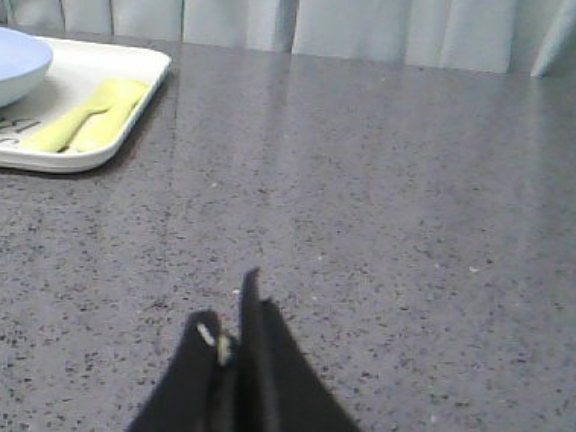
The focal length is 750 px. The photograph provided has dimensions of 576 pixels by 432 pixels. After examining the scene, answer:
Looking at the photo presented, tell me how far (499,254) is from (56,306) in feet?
0.71

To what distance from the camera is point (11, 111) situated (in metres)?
0.49

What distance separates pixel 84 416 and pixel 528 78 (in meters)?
0.60

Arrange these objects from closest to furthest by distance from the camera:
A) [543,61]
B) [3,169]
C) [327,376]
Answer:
1. [327,376]
2. [3,169]
3. [543,61]

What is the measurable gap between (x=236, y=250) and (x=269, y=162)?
120 millimetres

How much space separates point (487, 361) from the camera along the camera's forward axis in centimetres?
30.2

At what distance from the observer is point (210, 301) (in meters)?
0.31

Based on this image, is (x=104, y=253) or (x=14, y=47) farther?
(x=14, y=47)

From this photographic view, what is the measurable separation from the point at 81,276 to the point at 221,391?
24.5cm

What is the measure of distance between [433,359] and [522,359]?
0.04m

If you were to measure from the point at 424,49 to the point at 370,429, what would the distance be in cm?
55.3

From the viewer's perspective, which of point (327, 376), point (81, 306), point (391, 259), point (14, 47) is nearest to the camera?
point (327, 376)

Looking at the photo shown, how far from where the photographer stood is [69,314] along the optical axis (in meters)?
0.29

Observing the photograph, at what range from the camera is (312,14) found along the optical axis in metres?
0.73

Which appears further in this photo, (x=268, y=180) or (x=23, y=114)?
(x=23, y=114)

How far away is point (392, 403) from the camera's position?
0.27 meters

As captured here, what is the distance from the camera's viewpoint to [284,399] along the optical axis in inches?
3.42

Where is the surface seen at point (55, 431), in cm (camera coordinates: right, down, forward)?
(-7.4, 6.8, 23.9)

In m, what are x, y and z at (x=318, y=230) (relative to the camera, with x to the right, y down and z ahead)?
(0.015, 0.007, 0.386)

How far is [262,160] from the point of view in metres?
0.46

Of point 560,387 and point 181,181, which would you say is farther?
point 181,181

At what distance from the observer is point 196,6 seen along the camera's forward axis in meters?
0.73

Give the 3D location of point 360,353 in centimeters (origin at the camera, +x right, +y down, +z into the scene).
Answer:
(2.7, 5.2, 29.6)
